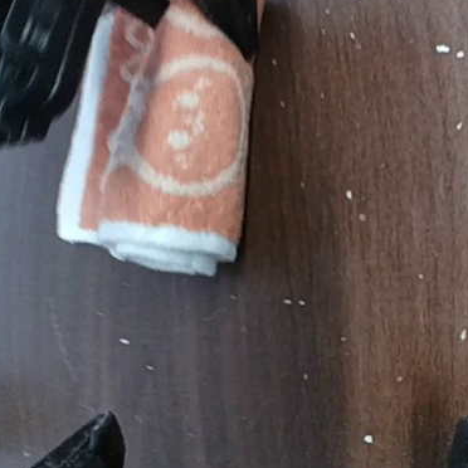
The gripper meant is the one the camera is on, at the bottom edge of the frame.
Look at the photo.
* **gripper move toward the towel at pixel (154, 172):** left: 4.2 centimetres / up: 4.8 centimetres / forward: 6.3 centimetres
